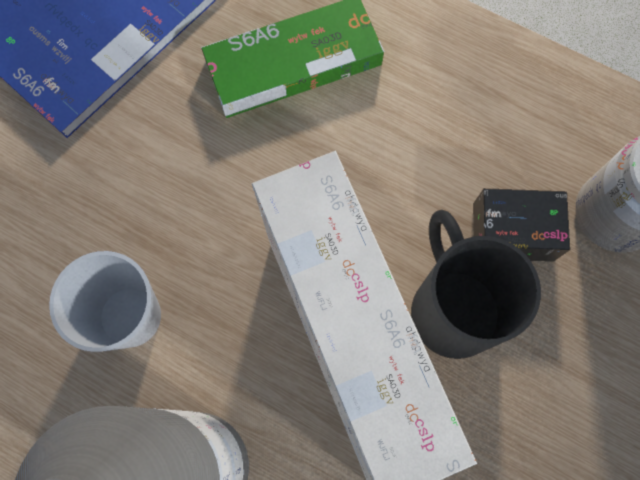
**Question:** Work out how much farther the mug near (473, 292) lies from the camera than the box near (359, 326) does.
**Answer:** Around 16.2 cm.

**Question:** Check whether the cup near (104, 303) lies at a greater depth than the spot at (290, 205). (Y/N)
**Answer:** Y.

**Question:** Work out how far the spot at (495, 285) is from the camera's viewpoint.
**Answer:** Around 55.2 cm.

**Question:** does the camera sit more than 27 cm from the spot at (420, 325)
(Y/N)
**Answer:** Y.

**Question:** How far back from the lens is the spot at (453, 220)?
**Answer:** Around 49.4 cm.

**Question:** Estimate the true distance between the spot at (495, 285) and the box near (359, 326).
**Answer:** Around 18.5 cm.

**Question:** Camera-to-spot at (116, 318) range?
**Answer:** Around 57.1 cm.

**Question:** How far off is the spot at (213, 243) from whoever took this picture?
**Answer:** Around 59.2 cm.

